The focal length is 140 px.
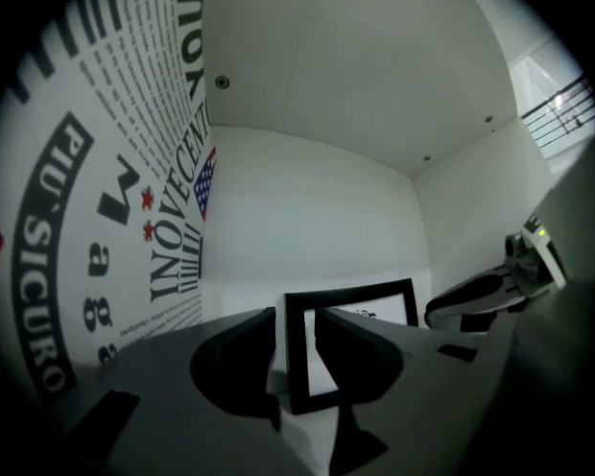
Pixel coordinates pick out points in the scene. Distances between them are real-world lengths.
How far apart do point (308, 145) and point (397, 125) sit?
12.3 cm

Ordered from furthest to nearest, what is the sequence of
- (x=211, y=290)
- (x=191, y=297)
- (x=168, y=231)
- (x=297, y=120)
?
(x=297, y=120) → (x=211, y=290) → (x=191, y=297) → (x=168, y=231)

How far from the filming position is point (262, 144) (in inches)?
6.00

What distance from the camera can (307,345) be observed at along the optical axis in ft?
0.357

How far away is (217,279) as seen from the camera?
11.6 centimetres

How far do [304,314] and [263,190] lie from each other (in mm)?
125

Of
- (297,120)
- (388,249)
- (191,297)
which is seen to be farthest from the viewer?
(388,249)

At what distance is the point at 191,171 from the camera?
81 millimetres

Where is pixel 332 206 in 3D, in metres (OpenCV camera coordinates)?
(0.041, -0.037, 0.166)

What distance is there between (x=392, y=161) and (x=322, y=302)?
0.248 m

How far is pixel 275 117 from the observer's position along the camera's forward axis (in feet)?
0.456

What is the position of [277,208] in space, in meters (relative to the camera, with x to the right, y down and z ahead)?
(-0.020, -0.030, 0.145)

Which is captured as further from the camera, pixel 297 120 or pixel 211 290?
pixel 297 120

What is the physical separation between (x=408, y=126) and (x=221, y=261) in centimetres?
27.3

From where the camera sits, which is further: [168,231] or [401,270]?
[401,270]

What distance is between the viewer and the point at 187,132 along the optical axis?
63 millimetres

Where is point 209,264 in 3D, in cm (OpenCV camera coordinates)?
(-7.8, 2.4, 11.6)

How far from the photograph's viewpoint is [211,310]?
0.357 feet

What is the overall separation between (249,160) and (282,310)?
159mm

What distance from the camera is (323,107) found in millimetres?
127

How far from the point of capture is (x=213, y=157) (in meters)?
0.124

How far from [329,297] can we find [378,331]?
0.076 metres
